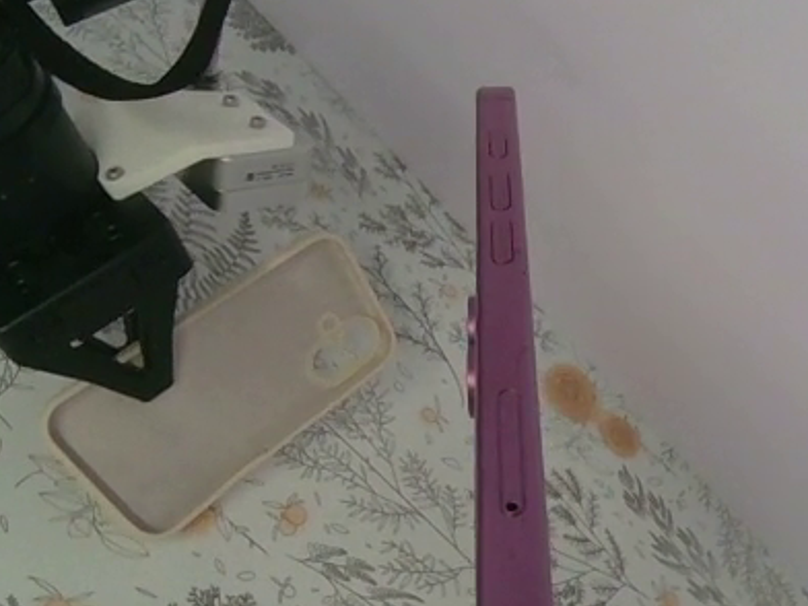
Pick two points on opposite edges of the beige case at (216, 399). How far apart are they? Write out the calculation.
Physical span ≈ 16.1 cm
Endpoints: (89, 483), (373, 297)
Span in pixels = √((373 − 89)² + (483 − 297)²) = 339 px
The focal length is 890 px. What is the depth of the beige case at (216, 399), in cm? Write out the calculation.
Depth = focal length × physical span ÷ span in pixels = 890 × 16.1 ÷ 339 = 42.3 cm
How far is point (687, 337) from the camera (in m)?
0.516
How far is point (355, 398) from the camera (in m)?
0.462
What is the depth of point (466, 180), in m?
0.547
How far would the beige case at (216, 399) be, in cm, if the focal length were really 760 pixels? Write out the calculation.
Depth = focal length × physical span ÷ span in pixels = 760 × 16.1 ÷ 339 = 36.1 cm
